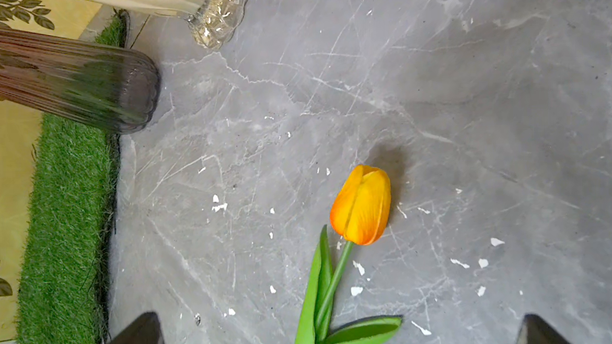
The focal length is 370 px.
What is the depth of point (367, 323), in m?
0.231
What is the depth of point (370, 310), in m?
0.234
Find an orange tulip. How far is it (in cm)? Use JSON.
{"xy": [359, 212], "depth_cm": 22.1}
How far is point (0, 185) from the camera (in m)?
0.684
